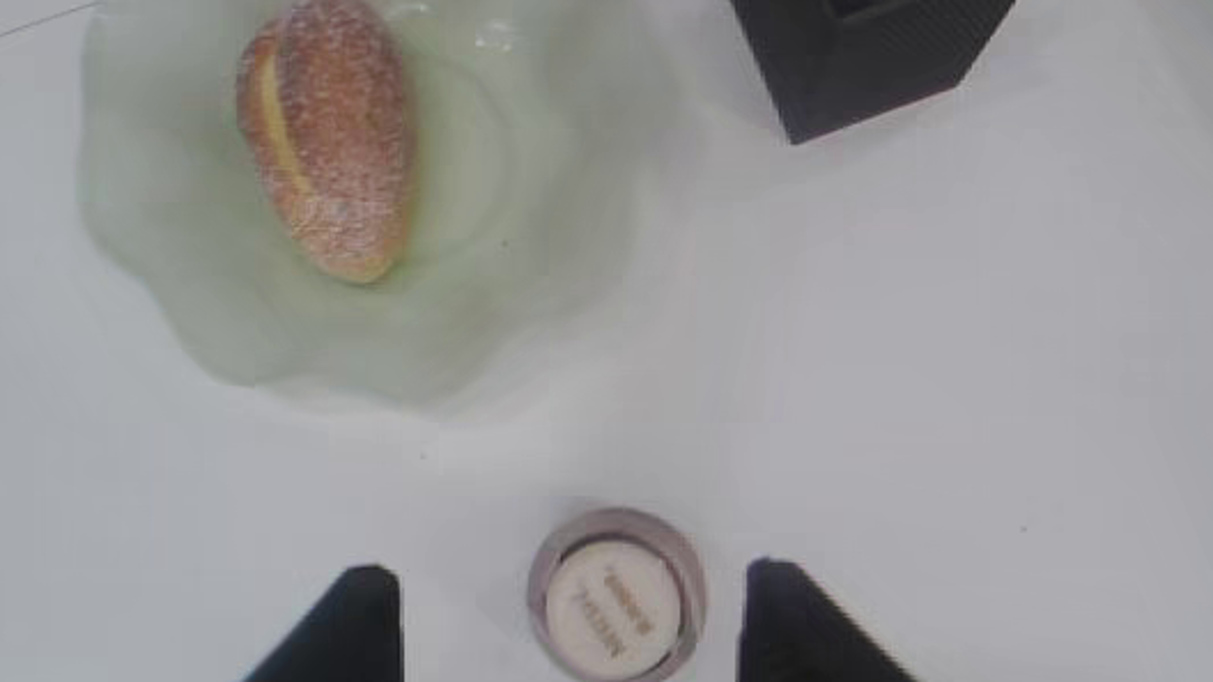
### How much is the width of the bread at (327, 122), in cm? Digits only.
5.8

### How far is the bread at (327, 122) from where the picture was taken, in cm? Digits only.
39.7

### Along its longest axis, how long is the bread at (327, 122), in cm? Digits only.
9.9

